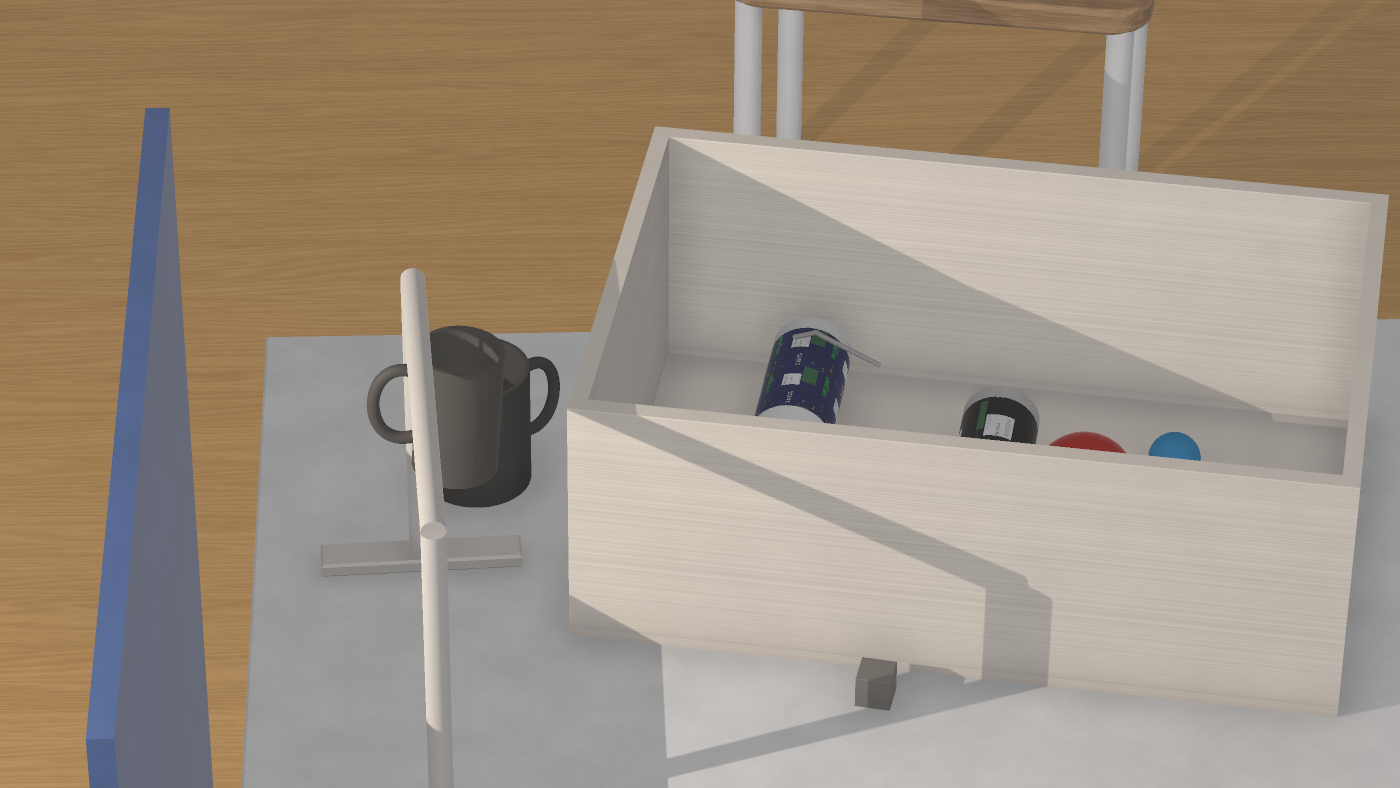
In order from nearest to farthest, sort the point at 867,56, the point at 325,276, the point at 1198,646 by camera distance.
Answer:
the point at 1198,646 → the point at 325,276 → the point at 867,56

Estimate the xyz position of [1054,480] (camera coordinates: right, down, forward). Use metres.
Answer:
(0.267, 0.065, 3.869)

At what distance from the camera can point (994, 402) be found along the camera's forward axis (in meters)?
4.176

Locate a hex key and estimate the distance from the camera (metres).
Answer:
(838,345), 4.227 metres

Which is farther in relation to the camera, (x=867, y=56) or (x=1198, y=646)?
(x=867, y=56)

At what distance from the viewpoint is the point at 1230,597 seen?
12.814 ft

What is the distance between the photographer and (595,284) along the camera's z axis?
559.2 centimetres

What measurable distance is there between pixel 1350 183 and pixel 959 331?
1.582 m

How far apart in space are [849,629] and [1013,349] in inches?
15.56

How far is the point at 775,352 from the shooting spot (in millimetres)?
4248

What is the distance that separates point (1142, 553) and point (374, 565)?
62.4cm

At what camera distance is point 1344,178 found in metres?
5.771

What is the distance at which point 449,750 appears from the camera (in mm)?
3798

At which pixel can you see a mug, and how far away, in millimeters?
(457, 403), 3893 millimeters

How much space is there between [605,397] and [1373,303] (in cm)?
60.5

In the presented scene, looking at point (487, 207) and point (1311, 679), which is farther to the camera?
point (487, 207)

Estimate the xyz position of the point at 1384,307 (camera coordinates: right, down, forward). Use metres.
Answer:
(0.740, -0.094, 5.565)

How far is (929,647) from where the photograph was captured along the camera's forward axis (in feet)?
13.061

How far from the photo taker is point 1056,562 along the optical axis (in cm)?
391.3
